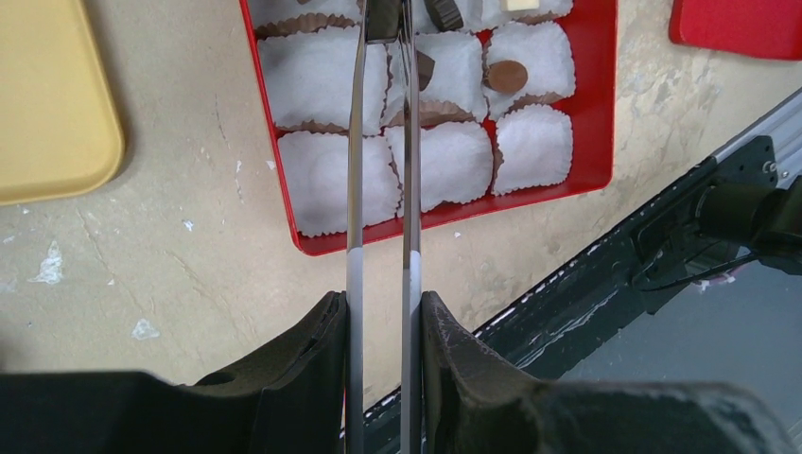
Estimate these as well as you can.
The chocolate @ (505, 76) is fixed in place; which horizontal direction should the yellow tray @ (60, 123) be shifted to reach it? right
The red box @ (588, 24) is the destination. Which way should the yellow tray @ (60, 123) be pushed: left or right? right
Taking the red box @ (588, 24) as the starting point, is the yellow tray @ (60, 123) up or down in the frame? down
